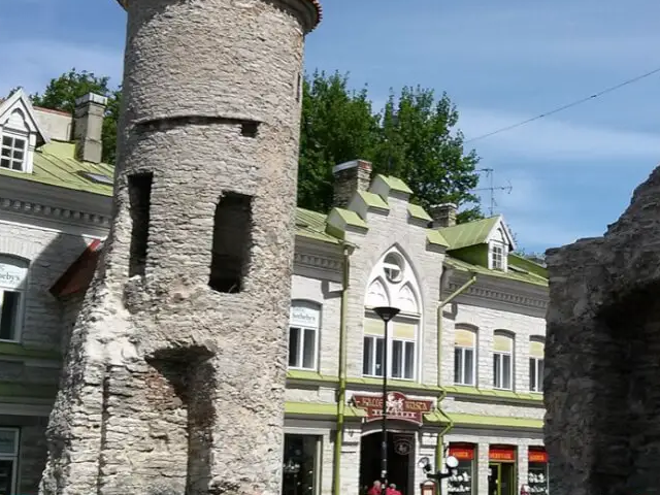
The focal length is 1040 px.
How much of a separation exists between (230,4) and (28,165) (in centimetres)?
716

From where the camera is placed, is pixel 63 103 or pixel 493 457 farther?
pixel 63 103

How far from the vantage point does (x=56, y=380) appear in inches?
885

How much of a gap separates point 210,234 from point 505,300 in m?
15.3

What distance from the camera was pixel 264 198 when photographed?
18985 millimetres

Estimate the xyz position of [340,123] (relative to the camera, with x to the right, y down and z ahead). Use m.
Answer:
(0.42, -4.86, 40.85)

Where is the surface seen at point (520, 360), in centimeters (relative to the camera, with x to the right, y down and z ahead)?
(583, 346, 3193)

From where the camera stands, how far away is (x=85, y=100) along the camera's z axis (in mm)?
28197

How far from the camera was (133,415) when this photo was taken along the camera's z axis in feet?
58.6

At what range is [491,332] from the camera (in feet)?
102

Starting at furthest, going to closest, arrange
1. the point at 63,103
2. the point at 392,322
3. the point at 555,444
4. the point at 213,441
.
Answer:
the point at 63,103, the point at 392,322, the point at 213,441, the point at 555,444

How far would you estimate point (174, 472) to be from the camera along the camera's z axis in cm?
1816

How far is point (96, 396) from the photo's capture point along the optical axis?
57.8 ft

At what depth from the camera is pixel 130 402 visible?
1787 cm

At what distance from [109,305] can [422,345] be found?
12.7 metres

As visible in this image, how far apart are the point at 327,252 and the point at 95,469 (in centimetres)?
1099

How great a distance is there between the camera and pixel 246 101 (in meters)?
18.9

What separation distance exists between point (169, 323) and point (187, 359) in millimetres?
832

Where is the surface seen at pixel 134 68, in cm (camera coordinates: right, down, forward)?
(-363, -332, 1941)

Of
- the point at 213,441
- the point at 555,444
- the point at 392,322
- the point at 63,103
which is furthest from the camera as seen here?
the point at 63,103

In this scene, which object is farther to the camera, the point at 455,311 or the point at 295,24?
the point at 455,311

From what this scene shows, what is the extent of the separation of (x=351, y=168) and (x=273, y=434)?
13023 mm

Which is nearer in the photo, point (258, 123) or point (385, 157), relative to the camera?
point (258, 123)
